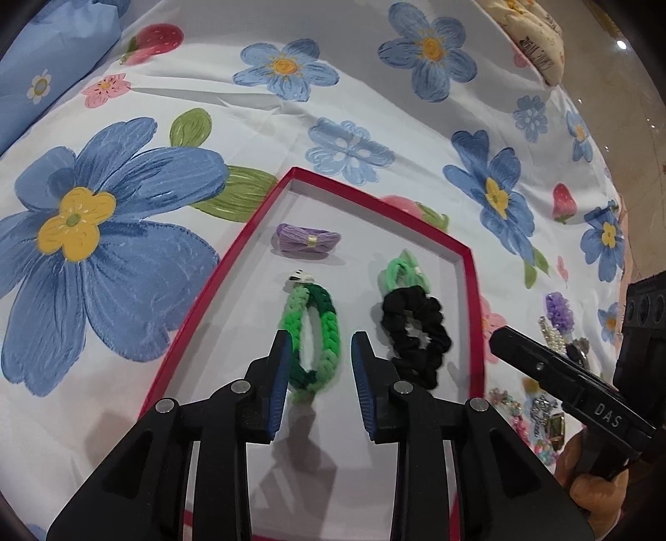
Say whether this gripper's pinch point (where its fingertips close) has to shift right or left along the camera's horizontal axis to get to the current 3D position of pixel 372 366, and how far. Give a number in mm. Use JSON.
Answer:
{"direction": "right", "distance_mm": 19}

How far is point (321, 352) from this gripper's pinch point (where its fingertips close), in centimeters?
3.9

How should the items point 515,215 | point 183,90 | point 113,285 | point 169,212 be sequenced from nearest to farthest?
point 113,285
point 169,212
point 183,90
point 515,215

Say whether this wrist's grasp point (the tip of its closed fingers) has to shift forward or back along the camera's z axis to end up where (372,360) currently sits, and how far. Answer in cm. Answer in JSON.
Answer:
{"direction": "back", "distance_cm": 3.9}

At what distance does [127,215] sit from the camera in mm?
160

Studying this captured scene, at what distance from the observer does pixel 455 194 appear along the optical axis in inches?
12.86

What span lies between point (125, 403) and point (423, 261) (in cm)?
28.0

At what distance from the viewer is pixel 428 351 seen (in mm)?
179

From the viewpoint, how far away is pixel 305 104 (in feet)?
0.912

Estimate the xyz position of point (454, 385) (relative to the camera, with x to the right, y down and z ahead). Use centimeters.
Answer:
(11.5, 9.6, 18.4)

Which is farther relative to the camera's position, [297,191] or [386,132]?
[386,132]

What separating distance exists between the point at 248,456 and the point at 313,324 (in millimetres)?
100

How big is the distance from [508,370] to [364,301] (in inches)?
7.61

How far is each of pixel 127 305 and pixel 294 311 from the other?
0.375 ft

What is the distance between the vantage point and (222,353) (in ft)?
0.481

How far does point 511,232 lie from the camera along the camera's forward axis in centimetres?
36.7

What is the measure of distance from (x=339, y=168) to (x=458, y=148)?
258mm

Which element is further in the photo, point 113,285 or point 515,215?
point 515,215

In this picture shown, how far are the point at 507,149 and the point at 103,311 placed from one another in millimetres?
637

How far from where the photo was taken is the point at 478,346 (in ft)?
0.601

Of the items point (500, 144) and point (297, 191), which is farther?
point (500, 144)

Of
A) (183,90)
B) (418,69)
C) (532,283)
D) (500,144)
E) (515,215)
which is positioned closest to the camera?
(183,90)

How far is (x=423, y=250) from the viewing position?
260 millimetres

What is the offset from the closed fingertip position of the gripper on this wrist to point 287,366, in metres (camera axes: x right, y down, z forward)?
(-0.013, 0.002, -0.033)

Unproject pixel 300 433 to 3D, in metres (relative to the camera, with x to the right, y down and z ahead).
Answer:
(-0.013, 0.099, 0.136)

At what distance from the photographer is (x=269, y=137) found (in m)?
0.262

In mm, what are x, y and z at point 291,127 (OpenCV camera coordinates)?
(-36, -177, 274)
